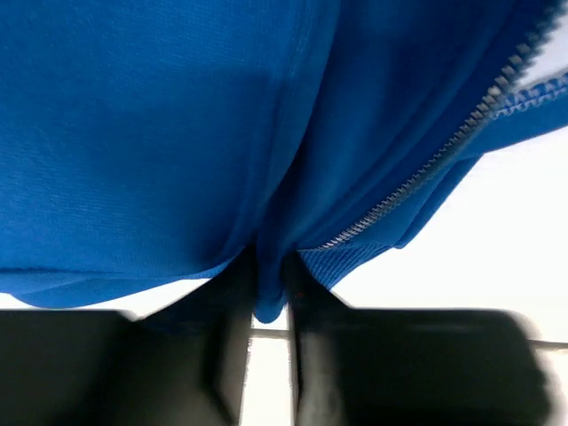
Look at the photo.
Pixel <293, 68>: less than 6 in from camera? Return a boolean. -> True
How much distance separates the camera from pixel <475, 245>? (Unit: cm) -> Approximately 17.0 cm.
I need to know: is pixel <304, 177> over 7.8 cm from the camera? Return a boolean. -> True
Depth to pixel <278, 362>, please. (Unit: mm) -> Estimated at 305 mm.
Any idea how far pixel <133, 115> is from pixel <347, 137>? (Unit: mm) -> About 56 mm apart.
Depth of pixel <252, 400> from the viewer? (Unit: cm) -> Maybe 41.3 cm.
